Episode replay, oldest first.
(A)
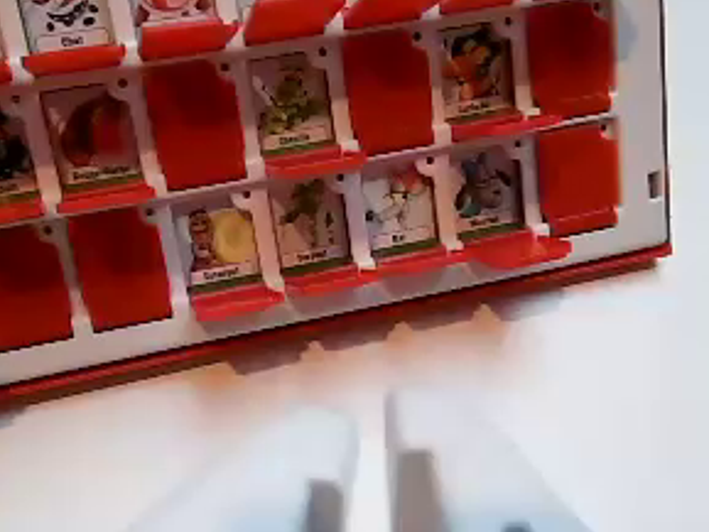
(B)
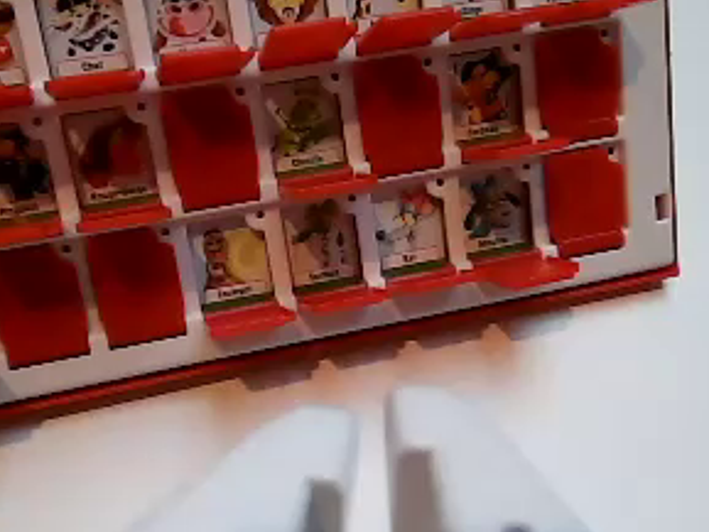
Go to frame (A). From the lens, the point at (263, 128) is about 27.5 cm away.
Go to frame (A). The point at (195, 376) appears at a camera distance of 27.9 cm.
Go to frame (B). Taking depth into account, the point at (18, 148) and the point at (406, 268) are 13.3 cm apart.
